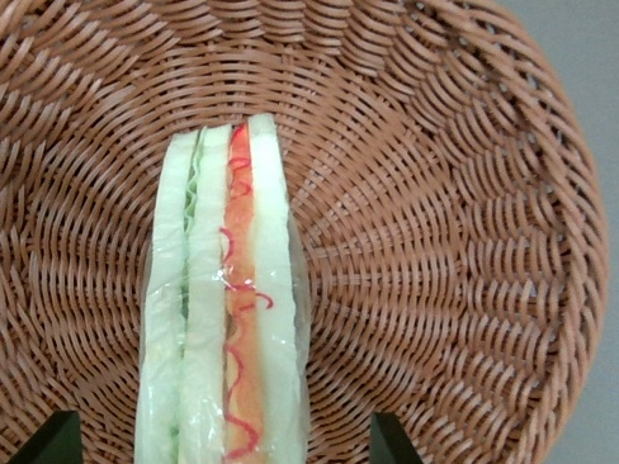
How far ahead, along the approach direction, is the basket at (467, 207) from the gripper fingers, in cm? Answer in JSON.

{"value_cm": 7.8}

